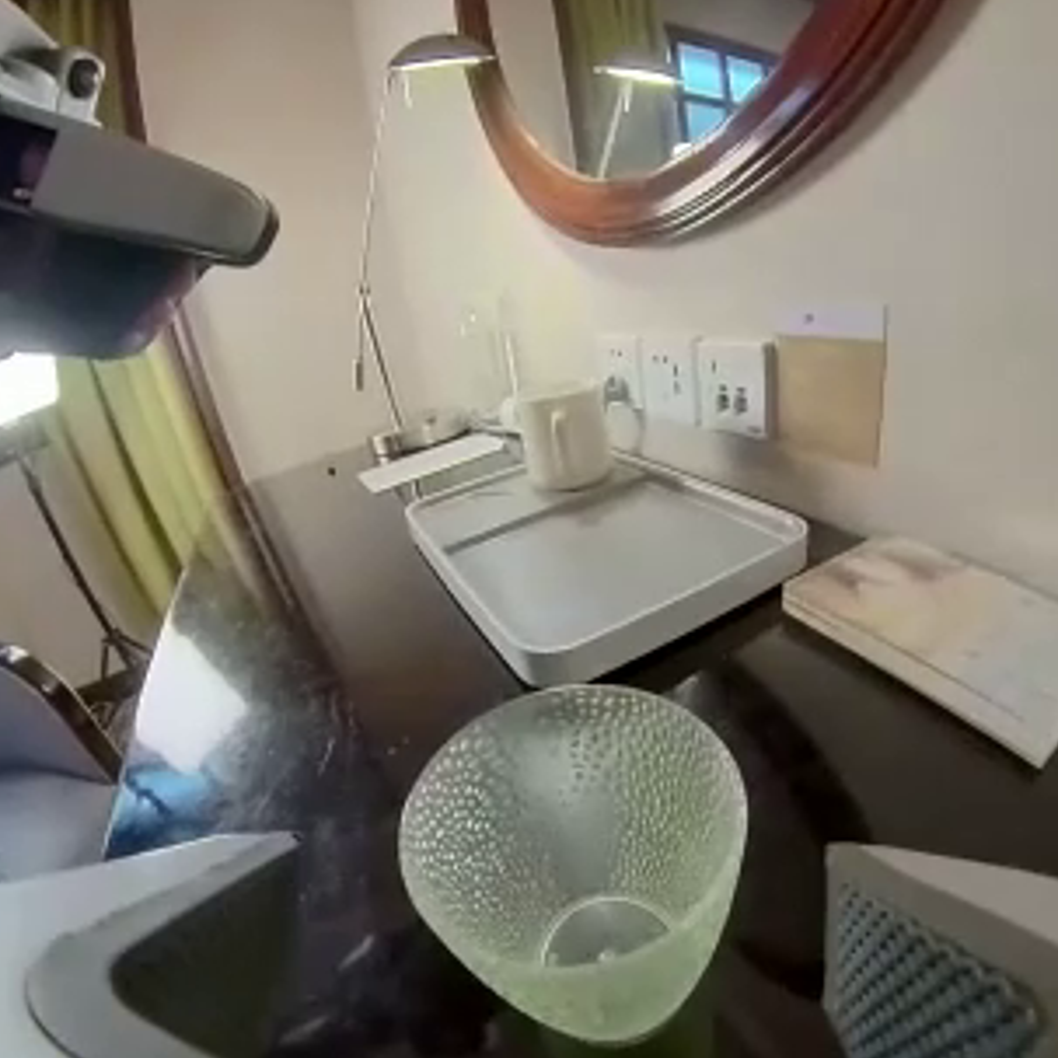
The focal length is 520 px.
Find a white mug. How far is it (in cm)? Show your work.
Pixel: (563, 424)
Endpoints: (558, 390), (570, 487)
Span in pixels = √((570 − 558)² + (487 − 390)²) = 98 px
Actual span ≈ 9.1 cm
Distance from the camera = focal length × actual span / span in pixels = 520 × 9.1 / 98 = 48.3 cm
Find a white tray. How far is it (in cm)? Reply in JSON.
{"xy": [577, 584], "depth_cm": 36.5}
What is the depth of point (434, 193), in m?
0.924
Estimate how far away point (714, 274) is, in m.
0.434
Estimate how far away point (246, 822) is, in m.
0.233
